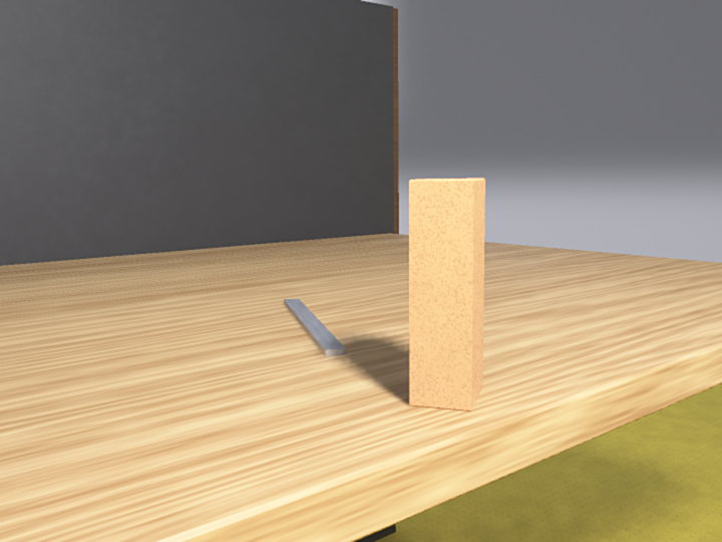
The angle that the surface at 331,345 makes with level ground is 1°.
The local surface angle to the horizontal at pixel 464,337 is 90°.
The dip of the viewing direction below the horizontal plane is 8°.
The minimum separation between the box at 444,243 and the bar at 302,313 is 8.3 centimetres.
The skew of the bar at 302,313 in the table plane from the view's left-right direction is 76°.
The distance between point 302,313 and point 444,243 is 26.3 centimetres.
